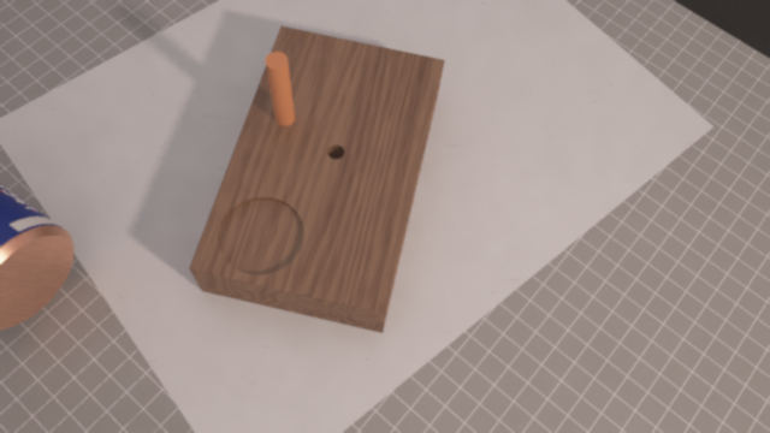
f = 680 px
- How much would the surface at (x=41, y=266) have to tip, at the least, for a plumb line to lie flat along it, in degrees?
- 0°
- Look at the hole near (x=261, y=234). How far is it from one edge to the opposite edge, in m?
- 0.05 metres
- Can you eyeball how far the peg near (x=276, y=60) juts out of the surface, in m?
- 0.06 metres
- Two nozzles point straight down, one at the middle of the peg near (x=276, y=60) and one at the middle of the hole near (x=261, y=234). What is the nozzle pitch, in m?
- 0.09 metres
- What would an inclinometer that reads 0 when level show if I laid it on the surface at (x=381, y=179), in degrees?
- 0°
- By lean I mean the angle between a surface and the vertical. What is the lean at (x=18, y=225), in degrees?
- 55°
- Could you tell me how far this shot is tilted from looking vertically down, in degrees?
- 26°
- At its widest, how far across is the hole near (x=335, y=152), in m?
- 0.01 metres
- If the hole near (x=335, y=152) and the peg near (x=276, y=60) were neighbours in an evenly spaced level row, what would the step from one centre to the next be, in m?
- 0.04 metres
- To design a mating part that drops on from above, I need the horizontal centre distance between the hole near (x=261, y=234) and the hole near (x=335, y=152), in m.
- 0.07 metres
